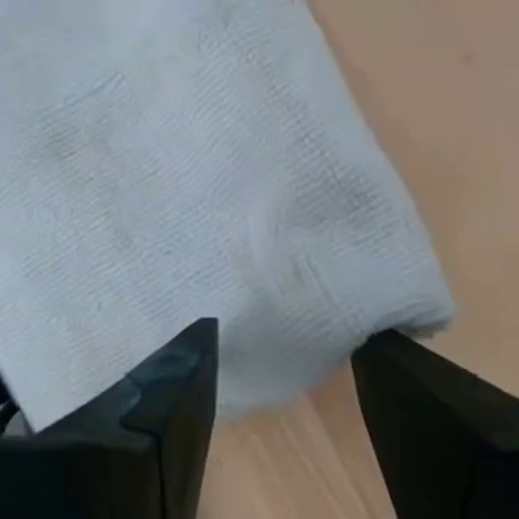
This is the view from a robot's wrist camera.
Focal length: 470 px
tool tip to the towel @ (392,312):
3 cm
